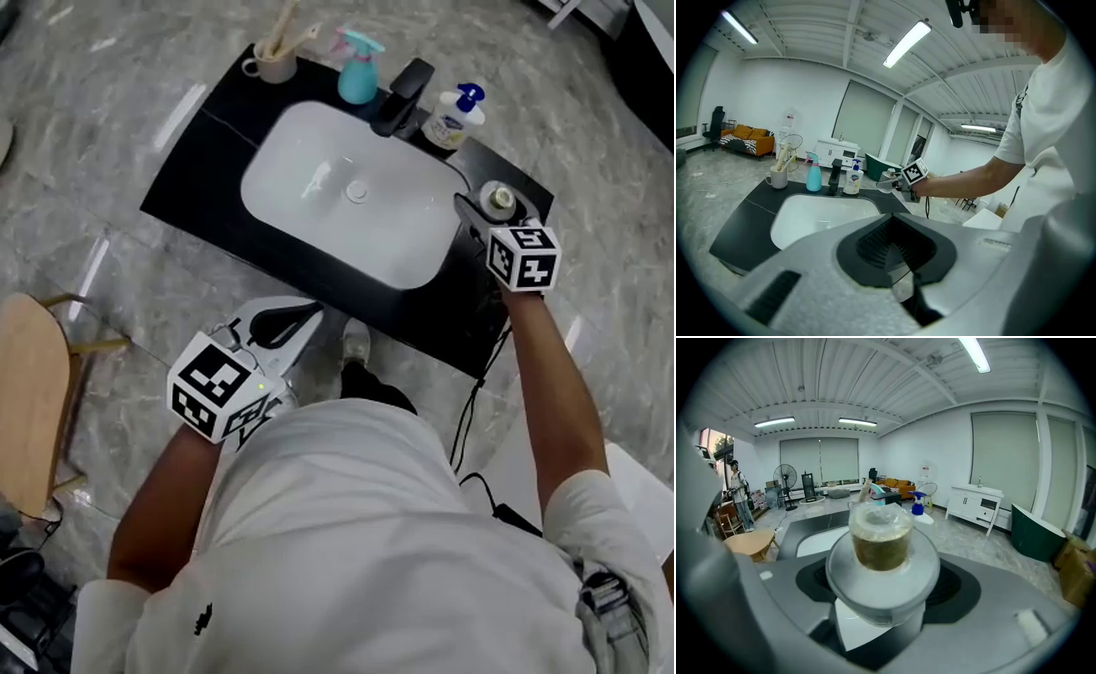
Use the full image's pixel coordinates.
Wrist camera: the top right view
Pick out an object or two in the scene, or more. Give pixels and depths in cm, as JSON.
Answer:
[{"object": "bottle", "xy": [886, 177], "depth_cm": 40.0}]

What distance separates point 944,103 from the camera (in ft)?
8.405

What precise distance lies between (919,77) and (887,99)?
123.1 centimetres

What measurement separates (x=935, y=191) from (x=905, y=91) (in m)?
3.378

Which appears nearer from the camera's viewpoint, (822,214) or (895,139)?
(822,214)

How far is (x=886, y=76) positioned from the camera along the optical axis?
2164 millimetres

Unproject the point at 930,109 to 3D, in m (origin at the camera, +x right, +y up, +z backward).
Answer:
(1.548, 2.091, -3.203)

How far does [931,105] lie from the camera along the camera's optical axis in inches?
118.85

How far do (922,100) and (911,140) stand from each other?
1.458 metres

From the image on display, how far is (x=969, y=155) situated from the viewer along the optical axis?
3512 millimetres

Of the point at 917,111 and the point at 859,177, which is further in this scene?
the point at 917,111

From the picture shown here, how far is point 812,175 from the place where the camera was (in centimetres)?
41.2

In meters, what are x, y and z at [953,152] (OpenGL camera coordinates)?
(3.110, 0.634, -4.228)

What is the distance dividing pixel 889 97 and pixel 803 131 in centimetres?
272.8

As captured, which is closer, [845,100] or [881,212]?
[881,212]

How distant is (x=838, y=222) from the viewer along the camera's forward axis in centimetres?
34.1

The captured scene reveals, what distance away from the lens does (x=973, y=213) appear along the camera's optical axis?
2491 mm

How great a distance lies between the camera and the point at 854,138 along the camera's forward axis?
280.2cm
